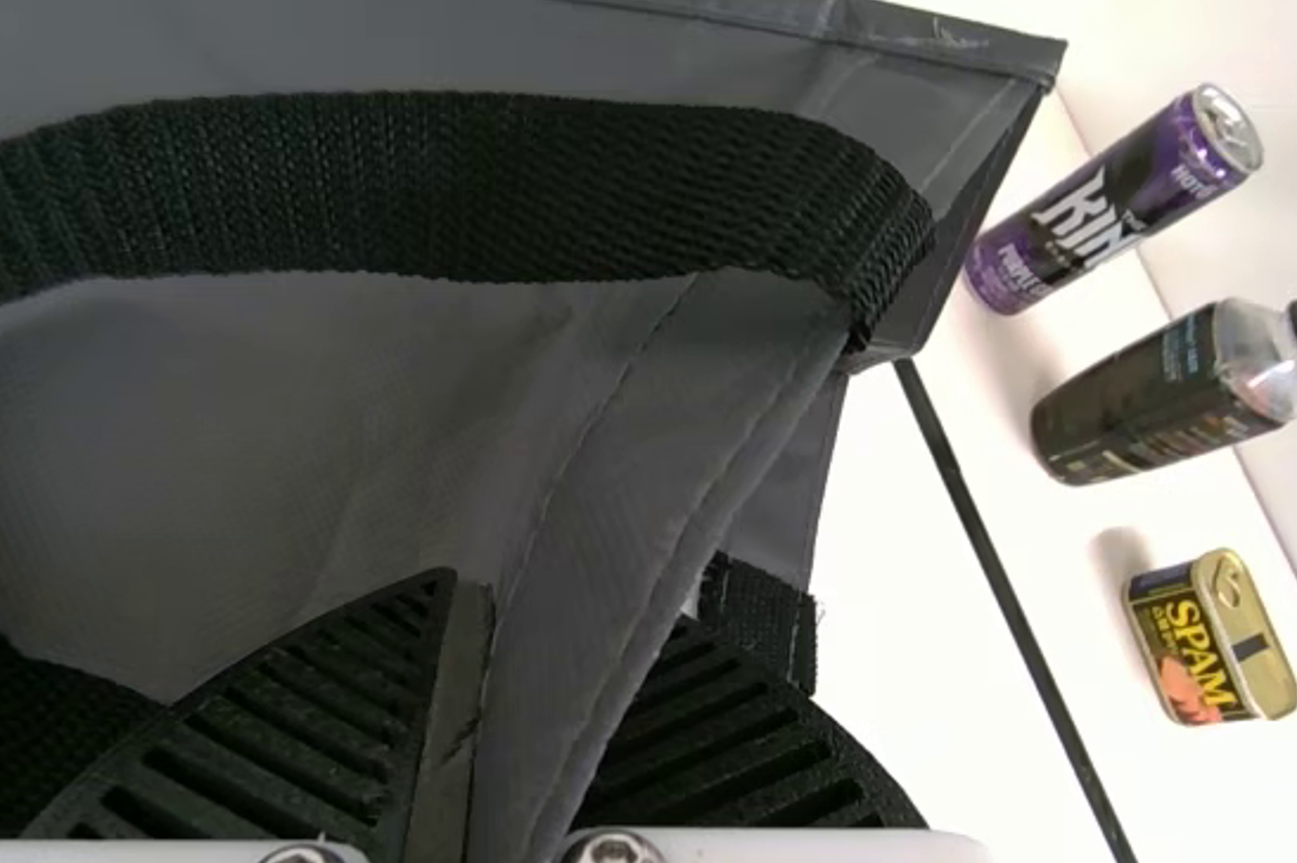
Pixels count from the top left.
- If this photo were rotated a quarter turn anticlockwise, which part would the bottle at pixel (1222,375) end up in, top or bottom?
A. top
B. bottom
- A
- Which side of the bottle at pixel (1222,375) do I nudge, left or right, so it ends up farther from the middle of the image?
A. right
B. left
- B
